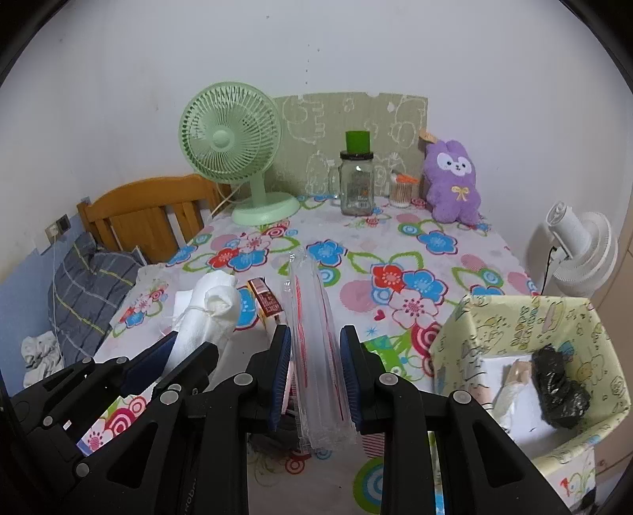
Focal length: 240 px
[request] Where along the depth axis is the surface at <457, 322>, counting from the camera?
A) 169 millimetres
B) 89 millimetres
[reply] A
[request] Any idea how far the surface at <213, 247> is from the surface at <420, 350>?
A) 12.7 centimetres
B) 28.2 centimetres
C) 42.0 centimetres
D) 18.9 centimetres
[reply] C
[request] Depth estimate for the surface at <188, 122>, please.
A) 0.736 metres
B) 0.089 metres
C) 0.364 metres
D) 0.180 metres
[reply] C
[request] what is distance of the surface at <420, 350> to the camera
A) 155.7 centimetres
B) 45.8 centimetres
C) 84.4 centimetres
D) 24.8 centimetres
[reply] D
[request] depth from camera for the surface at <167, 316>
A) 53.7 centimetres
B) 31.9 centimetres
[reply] B
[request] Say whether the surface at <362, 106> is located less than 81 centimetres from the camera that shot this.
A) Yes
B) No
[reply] A
